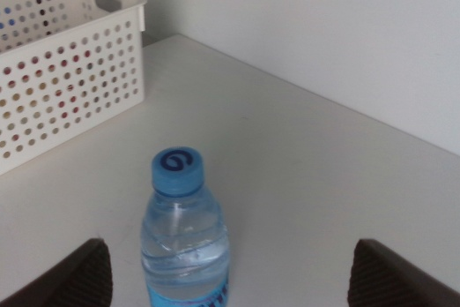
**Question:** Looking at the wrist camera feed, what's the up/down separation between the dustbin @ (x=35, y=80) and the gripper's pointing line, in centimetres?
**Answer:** Shift 0.2 cm up to line up.

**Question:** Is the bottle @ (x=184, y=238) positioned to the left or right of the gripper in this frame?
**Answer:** I'm going with left.

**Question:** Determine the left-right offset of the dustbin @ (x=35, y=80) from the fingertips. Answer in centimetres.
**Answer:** 20.3 cm left, approximately.

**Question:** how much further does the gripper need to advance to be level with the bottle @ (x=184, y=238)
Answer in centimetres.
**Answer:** Still 11.6 cm.

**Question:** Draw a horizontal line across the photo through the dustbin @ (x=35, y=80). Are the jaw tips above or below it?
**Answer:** In the photo, the jaw tips are below the dustbin @ (x=35, y=80).

